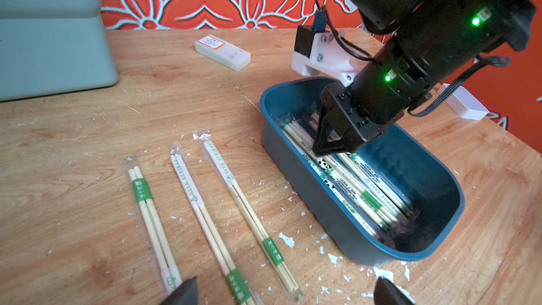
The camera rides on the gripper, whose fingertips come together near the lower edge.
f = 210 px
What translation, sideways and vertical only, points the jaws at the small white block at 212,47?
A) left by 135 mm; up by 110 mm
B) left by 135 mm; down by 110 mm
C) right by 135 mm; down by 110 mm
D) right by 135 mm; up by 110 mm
A
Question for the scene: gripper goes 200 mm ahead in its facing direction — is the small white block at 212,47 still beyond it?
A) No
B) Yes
B
